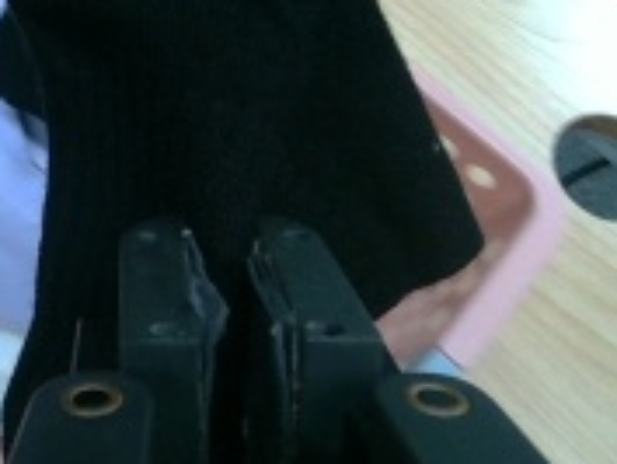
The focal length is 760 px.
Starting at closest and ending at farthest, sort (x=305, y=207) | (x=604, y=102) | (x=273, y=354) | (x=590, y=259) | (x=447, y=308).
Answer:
(x=273, y=354) → (x=305, y=207) → (x=447, y=308) → (x=590, y=259) → (x=604, y=102)

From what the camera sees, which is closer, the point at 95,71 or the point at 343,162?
the point at 95,71

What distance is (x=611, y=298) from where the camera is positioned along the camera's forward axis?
0.336 metres

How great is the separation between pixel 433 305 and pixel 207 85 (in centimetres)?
15.2

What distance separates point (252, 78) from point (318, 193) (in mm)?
28

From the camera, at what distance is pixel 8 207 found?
273mm

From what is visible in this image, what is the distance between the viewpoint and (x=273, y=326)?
8.3cm

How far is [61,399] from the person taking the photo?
6.9 cm

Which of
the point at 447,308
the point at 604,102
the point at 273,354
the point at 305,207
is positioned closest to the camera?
the point at 273,354

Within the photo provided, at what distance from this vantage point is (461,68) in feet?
1.161

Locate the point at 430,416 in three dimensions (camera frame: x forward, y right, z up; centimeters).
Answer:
(7.2, 1.0, -1.7)

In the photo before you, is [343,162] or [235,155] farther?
[343,162]

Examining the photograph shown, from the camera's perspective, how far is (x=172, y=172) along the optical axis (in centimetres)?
11.9

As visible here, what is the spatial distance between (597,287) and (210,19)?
25.5cm

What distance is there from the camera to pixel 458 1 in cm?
36.5

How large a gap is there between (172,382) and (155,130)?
0.054 meters

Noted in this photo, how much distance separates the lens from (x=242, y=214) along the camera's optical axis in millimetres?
115

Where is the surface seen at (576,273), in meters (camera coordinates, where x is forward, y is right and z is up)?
(0.335, 0.105, -0.017)

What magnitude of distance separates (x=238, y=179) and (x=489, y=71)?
0.858 ft

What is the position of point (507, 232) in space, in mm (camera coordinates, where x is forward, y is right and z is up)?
(252, 59, 0)

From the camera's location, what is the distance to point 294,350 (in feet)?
0.264

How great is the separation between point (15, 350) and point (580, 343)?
220 millimetres

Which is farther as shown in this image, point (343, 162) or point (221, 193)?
point (343, 162)
